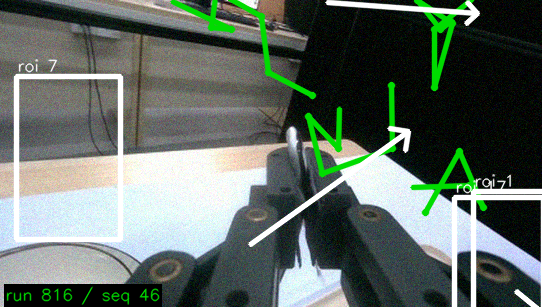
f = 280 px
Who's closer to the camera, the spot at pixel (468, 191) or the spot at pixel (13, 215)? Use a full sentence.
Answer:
The spot at pixel (468, 191) and the spot at pixel (13, 215) differ in depth, and the closer of them is the spot at pixel (13, 215).
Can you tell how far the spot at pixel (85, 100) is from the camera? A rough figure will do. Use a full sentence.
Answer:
The distance from the camera to the spot at pixel (85, 100) is 1199 millimeters.
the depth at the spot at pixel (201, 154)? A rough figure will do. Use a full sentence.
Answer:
Relative to the camera, the spot at pixel (201, 154) sits at a depth of 510 millimeters.
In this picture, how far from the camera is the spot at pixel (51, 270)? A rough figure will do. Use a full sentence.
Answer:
The spot at pixel (51, 270) appears at a camera distance of 193 millimeters.
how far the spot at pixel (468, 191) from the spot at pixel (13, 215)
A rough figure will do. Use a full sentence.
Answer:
Measured point to point, the spot at pixel (468, 191) and the spot at pixel (13, 215) are 1361 millimeters apart.
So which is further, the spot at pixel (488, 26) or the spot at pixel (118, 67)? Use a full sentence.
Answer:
When the spot at pixel (488, 26) and the spot at pixel (118, 67) are compared by camera distance, the farther is the spot at pixel (118, 67).
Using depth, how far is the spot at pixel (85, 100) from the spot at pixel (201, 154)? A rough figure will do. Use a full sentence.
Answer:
From the spot at pixel (85, 100) to the spot at pixel (201, 154) it is 998 millimeters.
